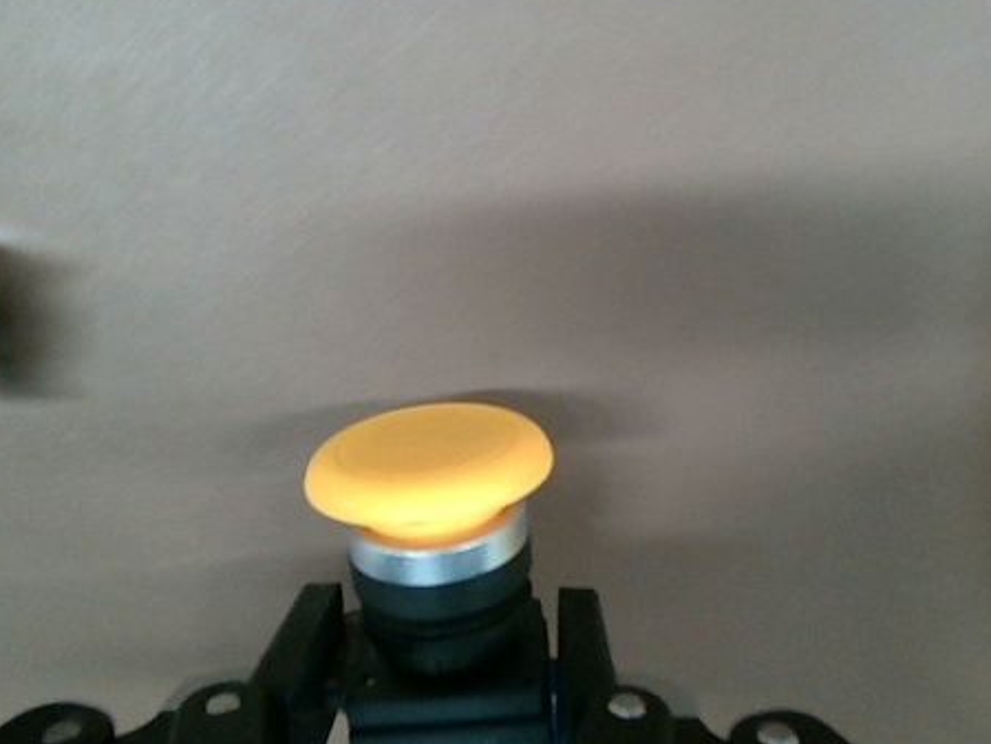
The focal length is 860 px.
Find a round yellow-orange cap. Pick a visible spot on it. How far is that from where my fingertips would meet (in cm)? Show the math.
Where the fingertips would meet: at (454, 639), depth ≈ 16.4 cm
Round yellow-orange cap: at (420, 473), depth ≈ 12.9 cm
Forward = object depth − fingertip depth = 12.9 − 16.4 = -3.5 cm
Right of the fingertips ≈ -0.3 cm
Down from the fingertips ≈ -3.8 cm
Total distance = √(forward² + right² + down²) = √((-3.5)² + (-0.3)² + (-3.8)²) = 5.2 cm
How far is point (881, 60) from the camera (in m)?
0.156
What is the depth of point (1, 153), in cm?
16.3
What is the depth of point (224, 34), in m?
0.158
